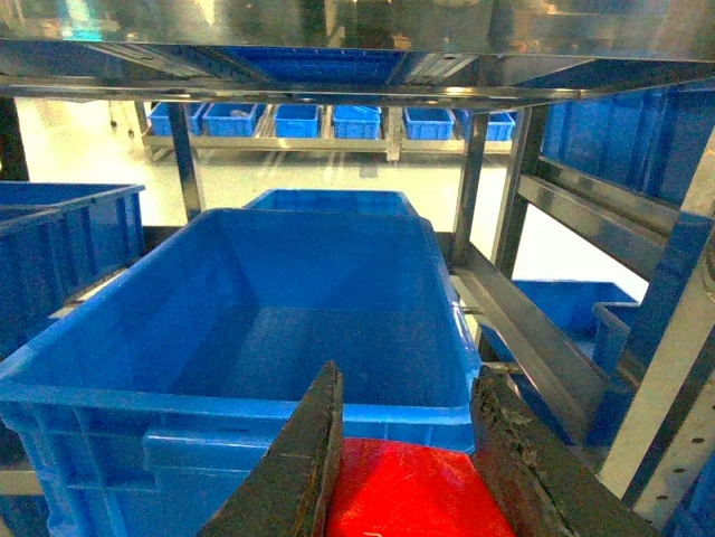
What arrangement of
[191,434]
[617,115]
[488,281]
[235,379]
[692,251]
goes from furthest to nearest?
[488,281] → [617,115] → [235,379] → [692,251] → [191,434]

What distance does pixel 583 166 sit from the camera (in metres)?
0.853

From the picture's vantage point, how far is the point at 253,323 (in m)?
0.675

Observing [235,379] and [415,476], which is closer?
[415,476]

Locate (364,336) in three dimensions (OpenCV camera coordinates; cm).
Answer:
(0.2, 8.1, 65.4)

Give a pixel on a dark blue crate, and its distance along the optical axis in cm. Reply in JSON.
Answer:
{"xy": [303, 324], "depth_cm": 67.8}

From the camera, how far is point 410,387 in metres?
0.555

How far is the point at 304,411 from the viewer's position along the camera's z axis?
0.262 ft

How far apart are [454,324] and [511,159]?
2.446 feet

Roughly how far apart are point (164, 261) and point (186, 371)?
0.462ft

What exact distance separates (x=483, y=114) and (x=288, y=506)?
3.366 feet

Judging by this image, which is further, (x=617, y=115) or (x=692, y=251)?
(x=617, y=115)

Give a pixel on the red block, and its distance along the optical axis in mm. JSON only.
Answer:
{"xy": [419, 492], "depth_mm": 77}

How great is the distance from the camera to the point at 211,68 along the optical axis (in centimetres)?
45.1

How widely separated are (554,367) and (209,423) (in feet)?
1.676

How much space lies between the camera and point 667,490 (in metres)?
0.514

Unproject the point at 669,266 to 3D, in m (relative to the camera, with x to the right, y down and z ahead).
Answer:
(0.241, -0.011, 0.351)

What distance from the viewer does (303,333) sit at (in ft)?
2.157

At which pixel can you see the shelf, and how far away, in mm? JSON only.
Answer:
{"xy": [525, 324], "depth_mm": 747}

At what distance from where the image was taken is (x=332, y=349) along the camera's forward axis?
626mm
